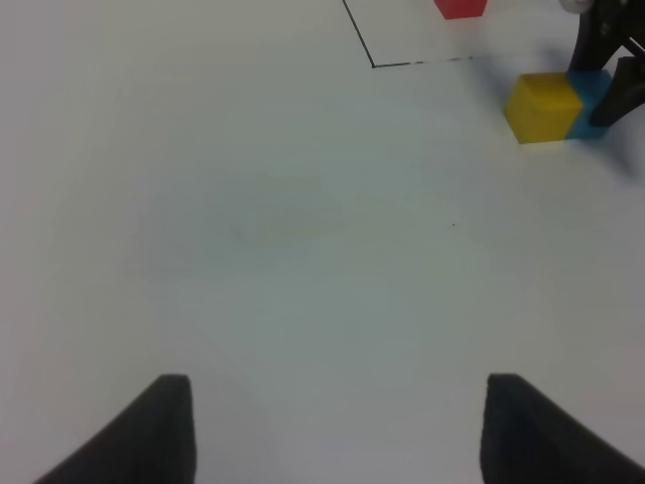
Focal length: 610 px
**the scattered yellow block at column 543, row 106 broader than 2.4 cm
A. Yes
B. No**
A

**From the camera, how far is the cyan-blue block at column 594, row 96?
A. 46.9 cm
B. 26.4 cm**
A

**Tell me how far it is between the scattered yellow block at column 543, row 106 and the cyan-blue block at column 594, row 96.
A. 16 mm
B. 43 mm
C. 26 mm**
B

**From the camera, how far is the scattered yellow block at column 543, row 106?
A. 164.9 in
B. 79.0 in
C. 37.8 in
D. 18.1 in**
D

